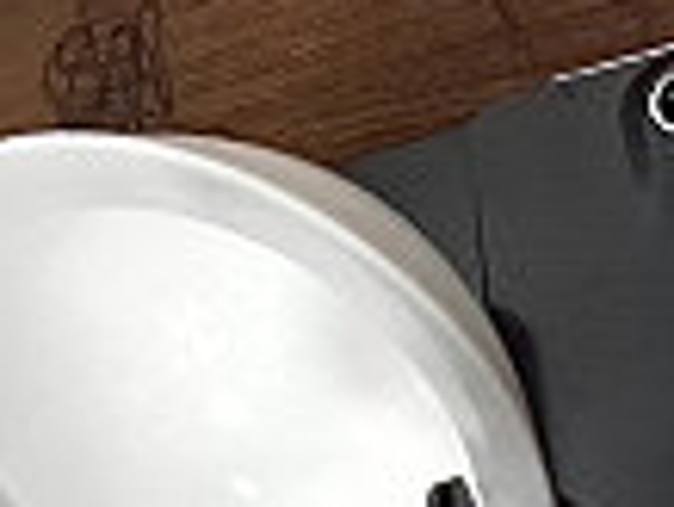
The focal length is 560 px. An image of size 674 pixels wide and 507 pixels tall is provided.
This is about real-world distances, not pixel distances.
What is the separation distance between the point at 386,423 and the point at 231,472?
5.4 cm

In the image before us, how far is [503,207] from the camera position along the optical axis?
1.477 feet

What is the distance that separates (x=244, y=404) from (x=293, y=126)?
667 mm

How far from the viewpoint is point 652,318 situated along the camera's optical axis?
37.2 centimetres

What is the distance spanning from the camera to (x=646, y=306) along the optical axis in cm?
37.6

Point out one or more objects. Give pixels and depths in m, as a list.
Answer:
- large white bowl (182, 355): 0.163 m

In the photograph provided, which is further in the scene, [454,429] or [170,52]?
[170,52]

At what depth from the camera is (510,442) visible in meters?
0.12

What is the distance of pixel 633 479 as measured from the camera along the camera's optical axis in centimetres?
35.8

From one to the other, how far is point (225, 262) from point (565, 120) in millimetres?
379

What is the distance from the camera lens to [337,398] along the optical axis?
14.9 cm

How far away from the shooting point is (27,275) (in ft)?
0.50

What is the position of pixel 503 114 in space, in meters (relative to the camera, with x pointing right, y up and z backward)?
(0.145, 0.121, -0.472)

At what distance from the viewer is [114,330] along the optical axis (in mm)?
163

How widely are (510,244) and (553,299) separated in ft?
0.19

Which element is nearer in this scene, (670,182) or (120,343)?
(120,343)

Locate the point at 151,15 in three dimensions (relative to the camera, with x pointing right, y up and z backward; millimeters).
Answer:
(-297, 388, -957)

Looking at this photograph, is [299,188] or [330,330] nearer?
[299,188]
